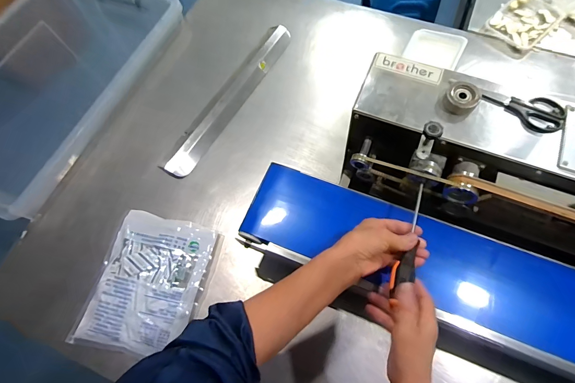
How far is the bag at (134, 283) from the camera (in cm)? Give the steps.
Edges: (182, 220), (119, 351)
Actual span ≈ 28.9 cm
Apparent span = √((182 − 119)² + (351 − 220)²) = 145 px
Focal length ≈ 320 px
Depth = focal length × actual span / apparent span = 320 × 28.9 / 145 = 63.8 cm
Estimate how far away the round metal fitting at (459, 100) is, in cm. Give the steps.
Edges: (443, 97), (481, 97)
Actual span ≈ 5.8 cm
Apparent span = 481 − 443 = 38 px
Depth = focal length × actual span / apparent span = 320 × 5.8 / 38 = 48.8 cm
